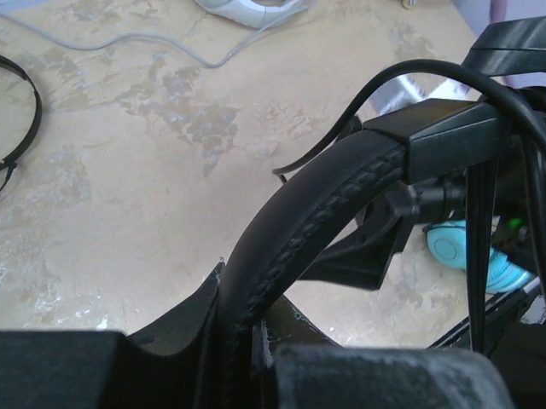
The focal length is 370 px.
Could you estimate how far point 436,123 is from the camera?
76 mm

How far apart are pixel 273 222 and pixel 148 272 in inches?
16.50

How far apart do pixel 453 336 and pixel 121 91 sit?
0.590 metres

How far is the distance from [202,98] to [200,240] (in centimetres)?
21.0

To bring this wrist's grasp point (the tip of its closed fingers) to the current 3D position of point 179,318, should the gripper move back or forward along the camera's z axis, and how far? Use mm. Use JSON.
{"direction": "back", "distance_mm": 58}

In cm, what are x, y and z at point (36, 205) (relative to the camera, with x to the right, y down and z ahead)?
(-29.8, 0.2, 45.1)

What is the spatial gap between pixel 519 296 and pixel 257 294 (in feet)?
1.991

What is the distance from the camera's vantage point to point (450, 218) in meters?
0.322

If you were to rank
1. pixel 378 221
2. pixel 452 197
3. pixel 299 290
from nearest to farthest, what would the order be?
pixel 378 221
pixel 452 197
pixel 299 290

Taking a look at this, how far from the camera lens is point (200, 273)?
1.562ft

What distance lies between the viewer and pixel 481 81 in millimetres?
82

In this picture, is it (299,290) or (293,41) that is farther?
(293,41)

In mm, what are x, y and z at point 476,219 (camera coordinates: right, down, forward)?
(62, 5, 112)

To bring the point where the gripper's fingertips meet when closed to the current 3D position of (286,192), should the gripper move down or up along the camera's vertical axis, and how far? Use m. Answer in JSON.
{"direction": "up", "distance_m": 0.029}

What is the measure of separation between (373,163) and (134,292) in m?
0.439

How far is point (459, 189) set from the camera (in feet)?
1.019

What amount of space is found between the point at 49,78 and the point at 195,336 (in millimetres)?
547

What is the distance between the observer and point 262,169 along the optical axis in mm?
530

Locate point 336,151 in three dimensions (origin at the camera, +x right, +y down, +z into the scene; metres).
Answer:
(0.014, -0.012, 0.084)

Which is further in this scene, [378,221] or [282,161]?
[282,161]

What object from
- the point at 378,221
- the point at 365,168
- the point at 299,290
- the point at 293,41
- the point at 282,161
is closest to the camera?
the point at 365,168

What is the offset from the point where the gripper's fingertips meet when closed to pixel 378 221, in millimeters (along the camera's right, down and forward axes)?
(89, -14, 126)

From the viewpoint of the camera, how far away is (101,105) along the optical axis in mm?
501

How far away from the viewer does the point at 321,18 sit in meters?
0.621

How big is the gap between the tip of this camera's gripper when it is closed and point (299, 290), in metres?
0.366

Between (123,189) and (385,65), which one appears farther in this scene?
(385,65)

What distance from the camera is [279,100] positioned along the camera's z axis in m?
0.564
